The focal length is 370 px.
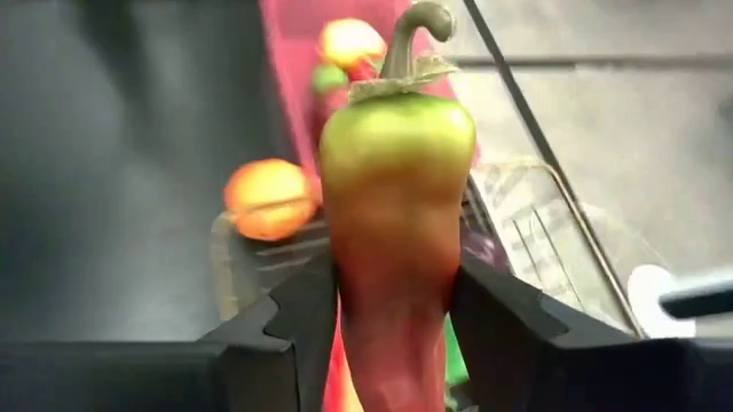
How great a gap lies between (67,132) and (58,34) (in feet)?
0.419

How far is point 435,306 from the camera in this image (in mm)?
95

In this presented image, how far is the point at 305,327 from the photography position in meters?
0.066

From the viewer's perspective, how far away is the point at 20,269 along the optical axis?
302 millimetres

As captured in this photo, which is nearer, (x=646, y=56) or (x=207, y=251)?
(x=207, y=251)

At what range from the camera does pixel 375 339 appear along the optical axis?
0.099 meters

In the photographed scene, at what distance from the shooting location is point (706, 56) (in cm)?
246.3

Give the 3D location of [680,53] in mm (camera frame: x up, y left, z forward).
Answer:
(969, -2046, 2393)

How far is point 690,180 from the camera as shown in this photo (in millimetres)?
1909

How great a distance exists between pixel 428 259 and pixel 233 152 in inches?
13.71

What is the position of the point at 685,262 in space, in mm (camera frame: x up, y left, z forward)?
(-265, -1431, 1649)

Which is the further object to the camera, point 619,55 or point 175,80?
point 619,55

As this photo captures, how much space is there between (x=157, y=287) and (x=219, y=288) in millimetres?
51

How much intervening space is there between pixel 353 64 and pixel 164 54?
0.216m

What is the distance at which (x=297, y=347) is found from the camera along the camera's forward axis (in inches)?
2.41

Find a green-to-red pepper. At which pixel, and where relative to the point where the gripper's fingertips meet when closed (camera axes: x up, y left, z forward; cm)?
(395, 218), offset (1.5, 0.3, -2.4)

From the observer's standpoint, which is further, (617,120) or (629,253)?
(617,120)

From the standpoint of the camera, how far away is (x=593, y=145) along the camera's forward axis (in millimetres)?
1819
